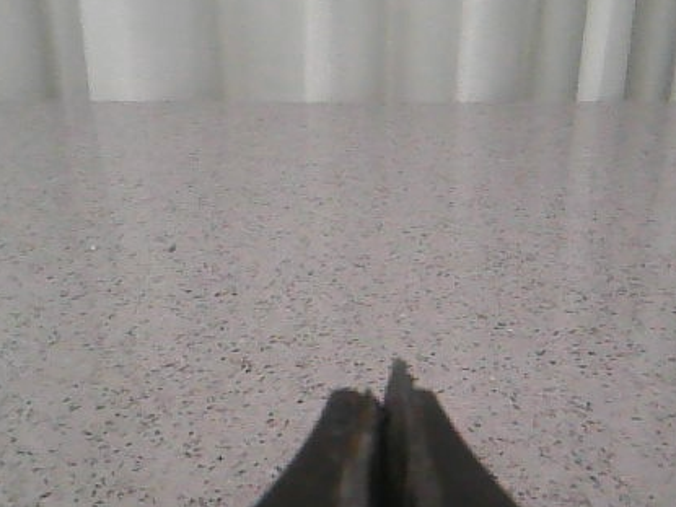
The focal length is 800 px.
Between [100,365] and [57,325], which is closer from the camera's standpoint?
[100,365]

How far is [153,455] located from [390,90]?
51.4cm

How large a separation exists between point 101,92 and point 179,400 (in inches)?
19.06

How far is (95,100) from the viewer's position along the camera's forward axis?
70.1 cm

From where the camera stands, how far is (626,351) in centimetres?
29.9

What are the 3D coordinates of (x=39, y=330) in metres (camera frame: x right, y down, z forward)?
(-0.117, 0.030, 0.324)

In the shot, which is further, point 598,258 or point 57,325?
point 598,258

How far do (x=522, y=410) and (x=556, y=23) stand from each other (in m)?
0.51

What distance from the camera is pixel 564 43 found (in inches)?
27.42

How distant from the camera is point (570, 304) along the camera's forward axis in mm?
337

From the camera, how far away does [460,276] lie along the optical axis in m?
0.36

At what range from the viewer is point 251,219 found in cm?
43.7

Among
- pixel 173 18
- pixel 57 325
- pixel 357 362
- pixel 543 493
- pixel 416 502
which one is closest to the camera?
pixel 416 502

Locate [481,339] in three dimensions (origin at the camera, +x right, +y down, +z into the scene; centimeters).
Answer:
(5.6, 3.4, 30.9)

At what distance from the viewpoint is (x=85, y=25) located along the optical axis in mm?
682

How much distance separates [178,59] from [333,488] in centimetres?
64.5

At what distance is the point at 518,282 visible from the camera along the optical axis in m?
0.36

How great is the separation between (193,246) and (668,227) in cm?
24.8

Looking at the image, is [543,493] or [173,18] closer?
[543,493]

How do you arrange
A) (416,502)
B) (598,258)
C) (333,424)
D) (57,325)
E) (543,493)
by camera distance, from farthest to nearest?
(598,258) → (57,325) → (543,493) → (333,424) → (416,502)

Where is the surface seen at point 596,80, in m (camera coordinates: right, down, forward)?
(0.228, -0.152, 0.695)

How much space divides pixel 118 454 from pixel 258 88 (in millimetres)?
501

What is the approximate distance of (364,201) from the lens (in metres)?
0.46
